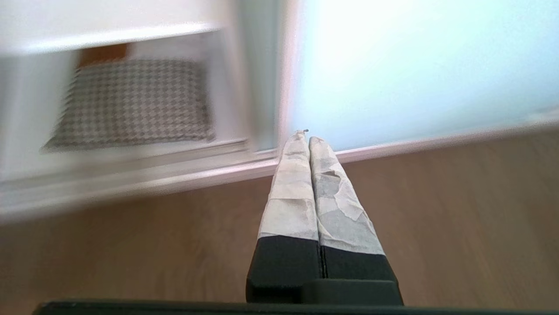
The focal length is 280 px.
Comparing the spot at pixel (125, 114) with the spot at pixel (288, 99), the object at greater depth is the spot at pixel (125, 114).
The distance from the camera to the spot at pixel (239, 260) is 82.0 cm.
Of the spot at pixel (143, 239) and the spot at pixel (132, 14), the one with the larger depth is the spot at pixel (143, 239).
